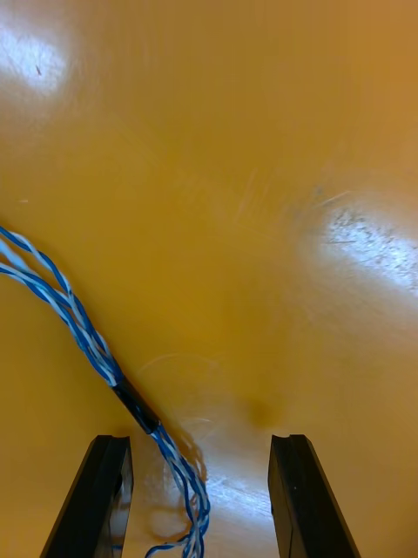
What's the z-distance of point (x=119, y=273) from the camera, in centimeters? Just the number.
9.7
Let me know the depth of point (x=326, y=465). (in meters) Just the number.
0.120
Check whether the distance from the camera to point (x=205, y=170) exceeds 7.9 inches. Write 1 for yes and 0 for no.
0
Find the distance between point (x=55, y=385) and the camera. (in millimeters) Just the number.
103
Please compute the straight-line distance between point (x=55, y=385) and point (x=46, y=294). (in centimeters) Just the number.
3.0
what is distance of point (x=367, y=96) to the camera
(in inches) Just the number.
3.6
